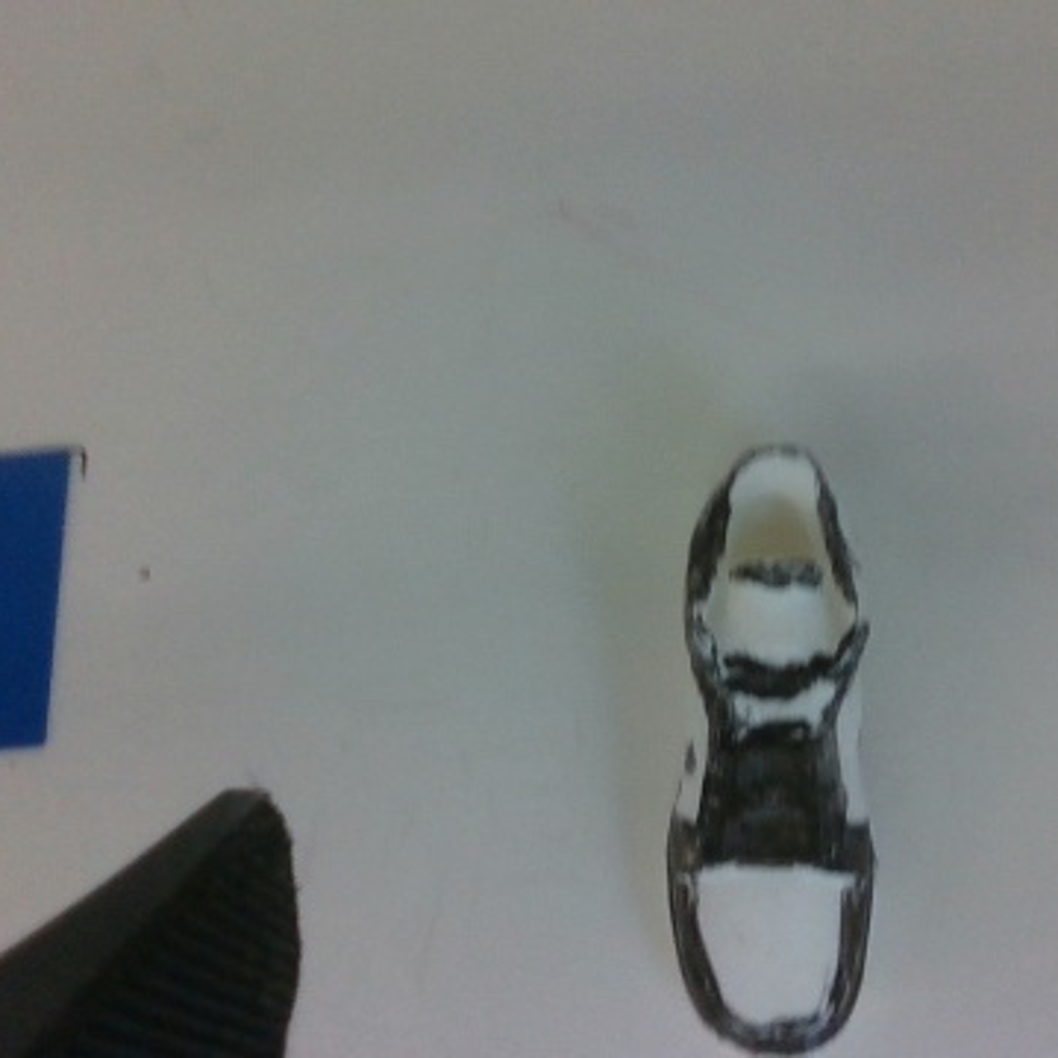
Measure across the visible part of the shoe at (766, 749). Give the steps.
True size ~ 4.1 cm
Endpoints: (689, 749), (856, 749)
Size in the image = 856 - 689 = 167 px
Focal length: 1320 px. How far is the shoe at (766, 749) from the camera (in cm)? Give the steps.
Distance from the camera = focal length * true size / size in the image = 1320 * 4.1 / 167 = 32.4 cm
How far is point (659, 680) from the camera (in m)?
0.387
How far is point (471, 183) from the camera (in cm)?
46.5
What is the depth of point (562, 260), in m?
0.450
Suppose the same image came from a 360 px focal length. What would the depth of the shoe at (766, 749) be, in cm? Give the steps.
Distance from the camera = focal length * true size / size in the image = 360 * 4.1 / 167 = 8.8 cm
